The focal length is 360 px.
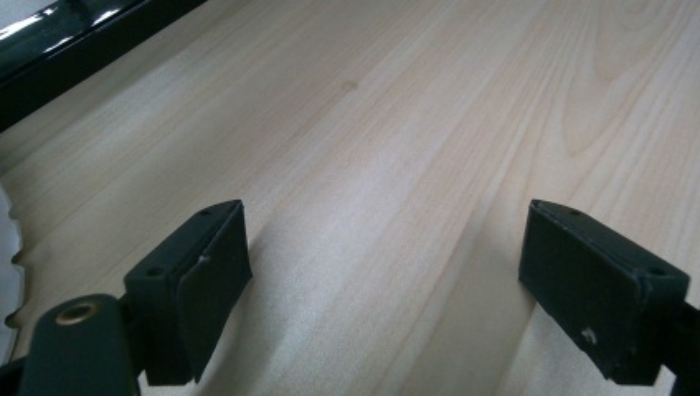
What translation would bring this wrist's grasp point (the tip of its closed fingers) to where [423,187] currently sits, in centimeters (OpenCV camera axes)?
(1.4, -1.1, 0.3)

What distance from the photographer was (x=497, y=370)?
9.1 centimetres

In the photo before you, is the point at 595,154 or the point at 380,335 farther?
the point at 595,154

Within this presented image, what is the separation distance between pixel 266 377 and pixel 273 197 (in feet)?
0.170

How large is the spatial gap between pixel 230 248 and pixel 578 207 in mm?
105

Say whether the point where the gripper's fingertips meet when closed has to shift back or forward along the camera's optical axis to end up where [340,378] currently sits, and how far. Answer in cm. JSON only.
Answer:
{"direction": "back", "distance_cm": 2.4}

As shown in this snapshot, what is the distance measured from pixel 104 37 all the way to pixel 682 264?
0.212 m

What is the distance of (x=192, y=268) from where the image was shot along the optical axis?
6.6cm

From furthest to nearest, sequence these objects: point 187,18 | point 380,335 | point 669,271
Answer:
point 187,18
point 380,335
point 669,271

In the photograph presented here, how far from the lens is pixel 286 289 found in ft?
0.330

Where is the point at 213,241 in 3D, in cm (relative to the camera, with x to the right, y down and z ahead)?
(-2.8, 0.9, 7.3)

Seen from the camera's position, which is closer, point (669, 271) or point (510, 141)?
point (669, 271)

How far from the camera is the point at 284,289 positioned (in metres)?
0.101

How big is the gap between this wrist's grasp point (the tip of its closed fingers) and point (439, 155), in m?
0.032

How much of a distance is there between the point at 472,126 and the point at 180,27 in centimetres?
13.0

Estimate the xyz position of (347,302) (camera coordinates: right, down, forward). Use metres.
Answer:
(-0.001, 0.029, 0.099)

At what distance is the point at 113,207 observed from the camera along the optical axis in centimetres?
11.2

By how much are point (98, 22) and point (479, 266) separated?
164 millimetres

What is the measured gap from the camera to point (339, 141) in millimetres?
125

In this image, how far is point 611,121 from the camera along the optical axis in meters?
0.131

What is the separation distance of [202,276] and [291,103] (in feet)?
0.272

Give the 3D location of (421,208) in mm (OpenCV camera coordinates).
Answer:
(22, 3, 113)

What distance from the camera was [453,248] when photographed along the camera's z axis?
0.351ft

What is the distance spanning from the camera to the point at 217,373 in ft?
0.296

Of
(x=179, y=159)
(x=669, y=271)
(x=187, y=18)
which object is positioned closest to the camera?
(x=669, y=271)

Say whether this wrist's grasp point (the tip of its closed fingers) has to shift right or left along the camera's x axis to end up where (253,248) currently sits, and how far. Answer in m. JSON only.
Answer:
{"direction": "left", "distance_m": 0.038}

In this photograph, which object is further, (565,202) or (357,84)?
(357,84)
